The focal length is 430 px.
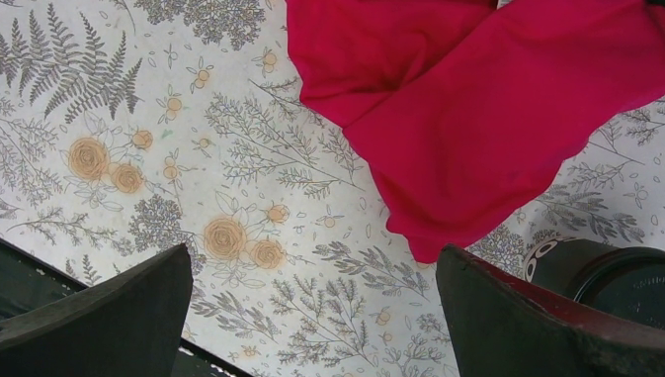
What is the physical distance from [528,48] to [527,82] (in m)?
0.023

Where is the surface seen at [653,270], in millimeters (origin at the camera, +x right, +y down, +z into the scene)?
(187, 48, 254)

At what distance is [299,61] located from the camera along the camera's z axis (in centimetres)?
35.0

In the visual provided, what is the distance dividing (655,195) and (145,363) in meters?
0.407

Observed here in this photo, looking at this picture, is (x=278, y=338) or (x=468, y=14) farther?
(x=278, y=338)

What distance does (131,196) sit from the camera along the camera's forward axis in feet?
1.273

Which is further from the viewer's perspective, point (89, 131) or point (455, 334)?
point (89, 131)

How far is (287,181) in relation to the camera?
37.8 cm

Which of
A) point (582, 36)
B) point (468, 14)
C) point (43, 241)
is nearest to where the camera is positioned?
point (582, 36)

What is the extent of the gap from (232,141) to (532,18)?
0.820ft

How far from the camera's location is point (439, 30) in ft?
1.101

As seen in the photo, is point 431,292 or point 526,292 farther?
point 431,292

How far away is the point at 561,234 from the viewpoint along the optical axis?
370mm

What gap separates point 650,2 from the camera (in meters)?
0.298

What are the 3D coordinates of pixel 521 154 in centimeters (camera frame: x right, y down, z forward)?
(14.2, -2.5, 32.9)

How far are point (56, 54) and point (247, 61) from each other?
17.7cm

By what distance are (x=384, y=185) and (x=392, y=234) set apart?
49mm

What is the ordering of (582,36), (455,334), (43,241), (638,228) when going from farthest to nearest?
(43,241), (638,228), (582,36), (455,334)

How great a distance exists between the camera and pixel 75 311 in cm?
8.3

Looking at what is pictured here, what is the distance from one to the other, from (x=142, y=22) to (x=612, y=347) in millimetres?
407

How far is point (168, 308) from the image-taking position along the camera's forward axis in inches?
4.84

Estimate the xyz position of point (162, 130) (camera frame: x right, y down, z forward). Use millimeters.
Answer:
(-153, -52, 379)

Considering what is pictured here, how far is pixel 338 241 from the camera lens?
1.252ft
